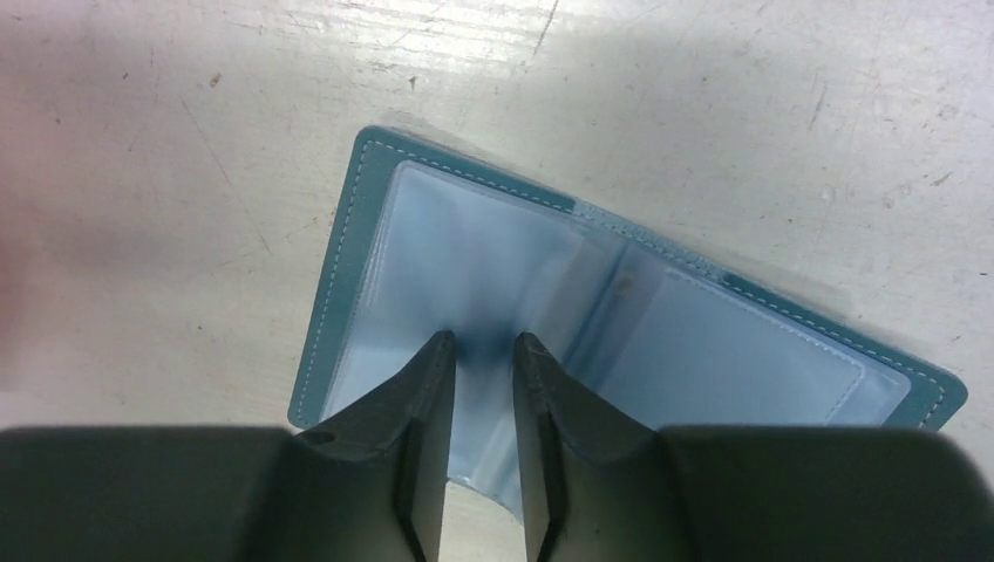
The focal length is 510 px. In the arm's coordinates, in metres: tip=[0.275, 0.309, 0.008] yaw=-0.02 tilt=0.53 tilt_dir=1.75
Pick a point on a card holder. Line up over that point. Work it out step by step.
Card holder: at (470, 254)
Going straight down, the gripper lands at: (483, 338)
Error right in the image ≈ -0.005 m
Error up in the image ≈ 0.026 m
Image right, in the arm's axes = (cos(yaw), sin(yaw)) = (cos(-0.02), sin(-0.02)) = (1.000, -0.020)
Image up, in the arm's axes = (-sin(yaw), cos(yaw)) = (0.020, 1.000)
Move = error right · image right + error up · image up = -0.005 · (1.000, -0.020) + 0.026 · (0.020, 1.000) = (-0.004, 0.026) m
Target = tip + move = (0.275, 0.309) + (-0.004, 0.026) = (0.271, 0.335) m
Distance to move = √((-0.004)² + 0.026²) = 0.026 m
Lined up to begin with (within 0.02 m)? 0.026 ≥ 0.02, so no
